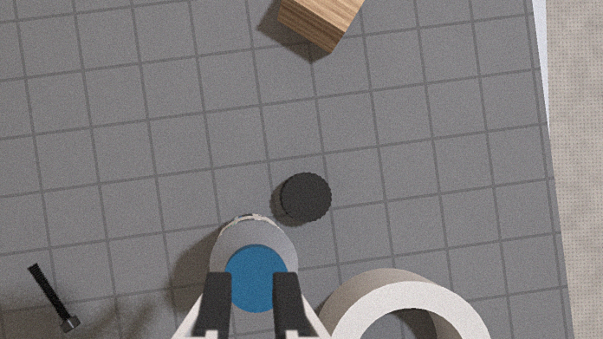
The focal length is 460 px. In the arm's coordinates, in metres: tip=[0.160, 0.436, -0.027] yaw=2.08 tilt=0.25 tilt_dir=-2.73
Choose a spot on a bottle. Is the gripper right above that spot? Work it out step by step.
Bottle: at (252, 259)
Where the gripper would land: (248, 253)
Offset right in the picture ≈ 0.003 m
Offset up in the picture ≈ -0.003 m
Picture right, in the arm's axes = (cos(yaw), sin(yaw)) = (cos(2.08), sin(2.08)) = (-0.487, 0.873)
Picture up, in the arm's axes = (-sin(yaw), cos(yaw)) = (-0.873, -0.487)
Move = offset right × picture right + offset up × picture up = 0.003 × (-0.487, 0.873) + (-0.003) × (-0.873, -0.487) = (0.001, 0.004) m
Goal = tip + move = (0.160, 0.436) + (0.001, 0.004) = (0.161, 0.440) m
Length of the move = √(0.001² + 0.004²) = 0.004 m
Lined up (within 0.02 m)? 0.004 < 0.02, so yes
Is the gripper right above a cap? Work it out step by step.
Cap: at (306, 197)
Where the gripper would land: (248, 253)
Offset right in the picture ≈ 0.042 m
Offset up in the picture ≈ 0.024 m
Picture right, in the arm's axes = (cos(yaw), sin(yaw)) = (cos(2.08), sin(2.08)) = (-0.487, 0.873)
Picture up, in the arm's axes = (-sin(yaw), cos(yaw)) = (-0.873, -0.487)
Move = offset right × picture right + offset up × picture up = 0.042 × (-0.487, 0.873) + 0.024 × (-0.873, -0.487) = (-0.041, 0.025) m
Goal = tip + move = (0.160, 0.436) + (-0.041, 0.025) = (0.119, 0.461) m
Length of the move = √((-0.041)² + 0.025²) = 0.048 m
Lined up (within 0.02 m)? 0.048 ≥ 0.02, so no
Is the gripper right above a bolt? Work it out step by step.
Bolt: at (54, 299)
Where the gripper would land: (248, 253)
Offset right in the picture ≈ -0.135 m
Offset up in the picture ≈ -0.048 m
Picture right, in the arm's axes = (cos(yaw), sin(yaw)) = (cos(2.08), sin(2.08)) = (-0.487, 0.873)
Picture up, in the arm's axes = (-sin(yaw), cos(yaw)) = (-0.873, -0.487)
Move = offset right × picture right + offset up × picture up = -0.135 × (-0.487, 0.873) + (-0.048) × (-0.873, -0.487) = (0.108, -0.094) m
Goal = tip + move = (0.160, 0.436) + (0.108, -0.094) = (0.268, 0.342) m
Length of the move = √(0.108² + (-0.094)²) = 0.143 m
Lined up (within 0.02 m)? 0.143 ≥ 0.02, so no
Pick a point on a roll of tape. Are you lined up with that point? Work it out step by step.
Roll of tape: at (456, 334)
Where the gripper would land: (248, 253)
Offset right in the picture ≈ 0.139 m
Offset up in the picture ≈ -0.067 m
Picture right, in the arm's axes = (cos(yaw), sin(yaw)) = (cos(2.08), sin(2.08)) = (-0.487, 0.873)
Picture up, in the arm's axes = (-sin(yaw), cos(yaw)) = (-0.873, -0.487)
Move = offset right × picture right + offset up × picture up = 0.139 × (-0.487, 0.873) + (-0.067) × (-0.873, -0.487) = (-0.009, 0.154) m
Goal = tip + move = (0.160, 0.436) + (-0.009, 0.154) = (0.151, 0.590) m
Length of the move = √((-0.009)² + 0.154²) = 0.154 m
Lined up (within 0.02 m)? 0.154 ≥ 0.02, so no
